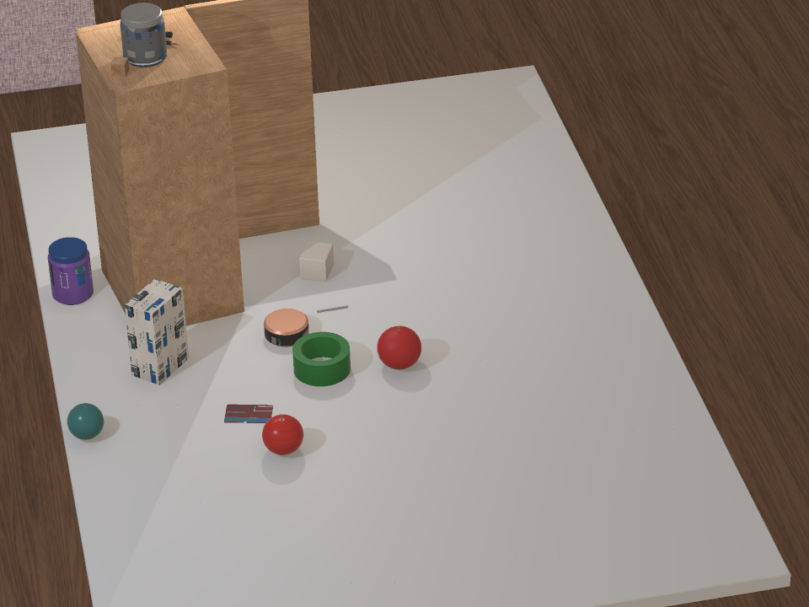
(1) I need to know which is nearer the camera, the jar at (70,271) or point (319,88).
Solution: the jar at (70,271)
(2) How far is the jar at (70,271) away from the card at (248,413)?
Solution: 0.51 meters
(3) For this image, determine the depth of the can at (286,326).
Solution: 5.01 meters
(4) How far does point (184,336) lie from the point of view of this shot?
Solution: 4.95 meters
(5) does the card at (248,413) sit further than 8 meters away from the lens
Write 1 for yes and 0 for no.
Solution: 0
(6) Point (317,305) and point (735,257): which is further from the camera?
Solution: point (735,257)
